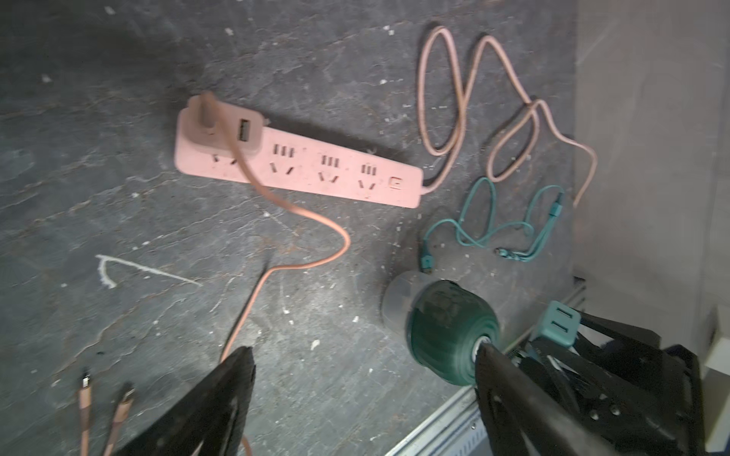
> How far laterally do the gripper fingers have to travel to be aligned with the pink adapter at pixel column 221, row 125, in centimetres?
8.3 centimetres to the left
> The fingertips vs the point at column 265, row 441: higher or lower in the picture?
Higher
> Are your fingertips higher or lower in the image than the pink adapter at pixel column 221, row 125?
Lower
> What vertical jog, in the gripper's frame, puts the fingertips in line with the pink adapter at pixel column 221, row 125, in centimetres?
6.6 centimetres up
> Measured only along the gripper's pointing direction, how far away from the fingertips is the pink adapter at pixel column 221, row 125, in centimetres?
Roughly 9.3 centimetres
